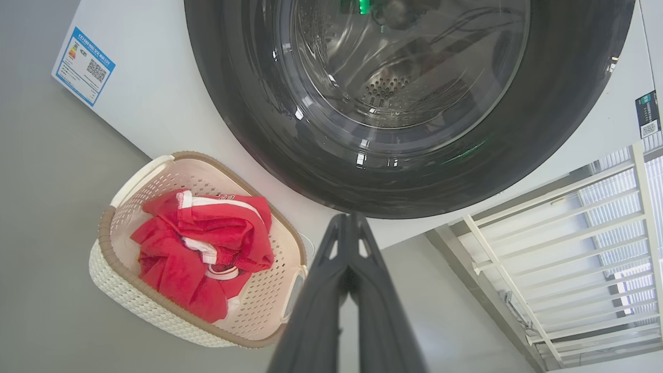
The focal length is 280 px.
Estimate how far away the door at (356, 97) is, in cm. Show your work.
Real size ≈ 47.0 cm
Edge pixels: (210, 97), (599, 97)
Size in pixels = 599 - 210 = 389 px
Depth = focal length * real size / size in pixels = 280 * 47.0 / 389 = 33.8 cm
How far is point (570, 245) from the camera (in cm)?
170.8
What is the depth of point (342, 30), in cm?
37.3
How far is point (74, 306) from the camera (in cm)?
35.2
